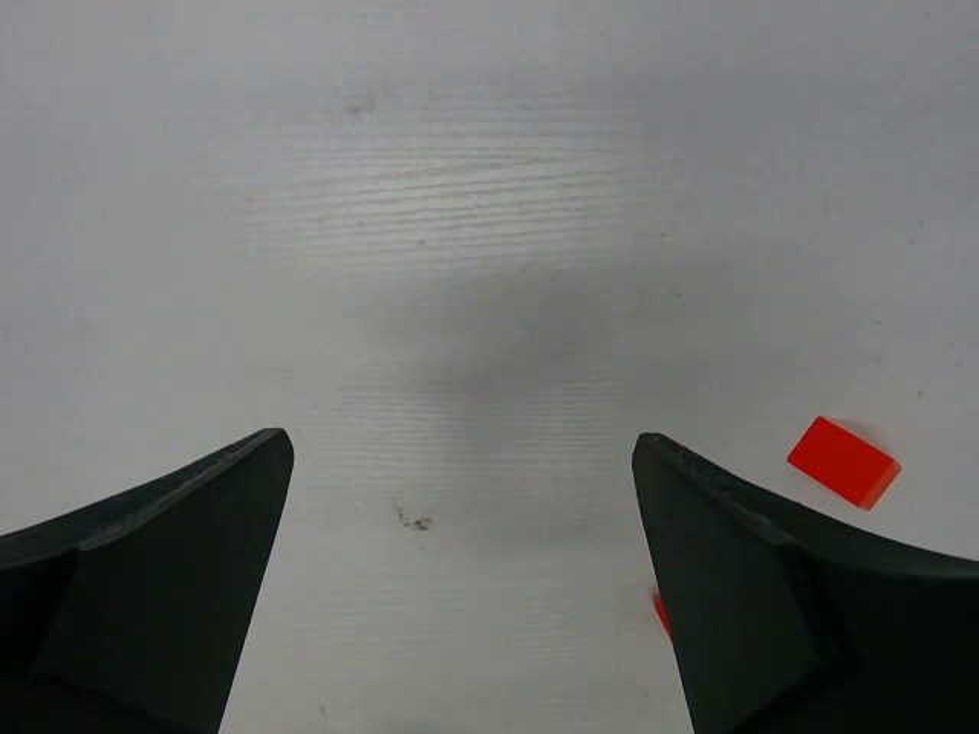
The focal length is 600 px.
<question>For a 4 centimeters opening, is the red block near column 831, row 454 narrow enough? Answer in JSON.</question>
<answer>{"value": true}</answer>
<question>What's the depth of the red block near column 831, row 454 in this frame? Answer in cm. Answer in JSON.</question>
<answer>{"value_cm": 26.1}</answer>
